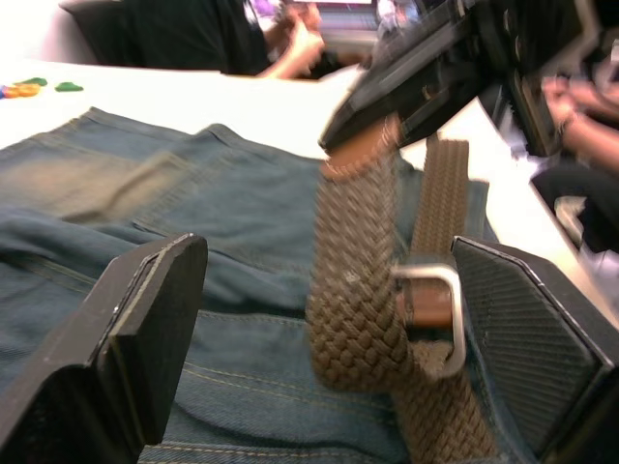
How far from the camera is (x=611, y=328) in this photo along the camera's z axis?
0.201ft

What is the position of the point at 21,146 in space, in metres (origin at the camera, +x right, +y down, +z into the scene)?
(-0.309, -0.091, 0.406)

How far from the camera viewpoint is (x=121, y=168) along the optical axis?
36.7 cm

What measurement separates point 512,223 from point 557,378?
1.065 ft

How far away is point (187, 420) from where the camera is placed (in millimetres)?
173

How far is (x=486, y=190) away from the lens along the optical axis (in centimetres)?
35.9

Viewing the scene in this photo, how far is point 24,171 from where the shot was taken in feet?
1.18

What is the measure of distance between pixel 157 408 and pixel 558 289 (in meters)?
0.08

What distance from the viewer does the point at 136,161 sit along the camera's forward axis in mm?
380

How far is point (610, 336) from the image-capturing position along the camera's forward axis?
6.0cm

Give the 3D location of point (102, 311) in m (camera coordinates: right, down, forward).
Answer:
(-0.034, 0.013, 0.062)

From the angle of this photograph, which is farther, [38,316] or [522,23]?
[38,316]

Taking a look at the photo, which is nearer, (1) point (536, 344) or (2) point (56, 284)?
(1) point (536, 344)

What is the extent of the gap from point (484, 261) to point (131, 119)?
0.49m

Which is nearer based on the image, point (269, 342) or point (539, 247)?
point (269, 342)

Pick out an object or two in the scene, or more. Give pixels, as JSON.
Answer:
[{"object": "buckle", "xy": [435, 309]}]

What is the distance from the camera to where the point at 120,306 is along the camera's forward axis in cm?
6.4
